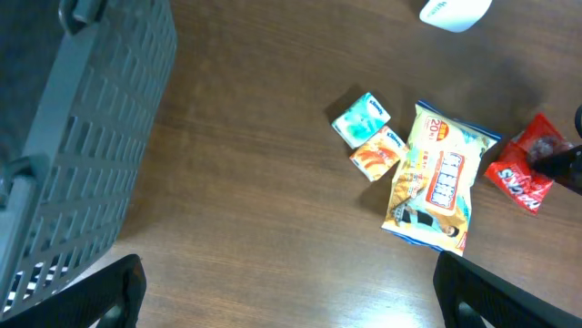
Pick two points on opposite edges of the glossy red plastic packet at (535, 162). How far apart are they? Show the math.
Real size ≈ 12.8 cm
Endpoints: (508, 194), (560, 134)
Size in the image = sqrt((560 - 508)^2 + (194 - 134)^2) = 79 px
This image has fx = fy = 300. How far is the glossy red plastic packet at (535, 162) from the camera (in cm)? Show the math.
Distance from the camera = focal length * real size / size in the image = 300 * 12.8 / 79 = 48.6 cm
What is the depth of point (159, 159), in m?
0.432
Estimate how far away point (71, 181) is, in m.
0.222
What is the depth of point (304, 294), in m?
0.449
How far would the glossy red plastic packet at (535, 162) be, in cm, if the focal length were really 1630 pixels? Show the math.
Distance from the camera = focal length * real size / size in the image = 1630 * 12.8 / 79 = 264.1 cm
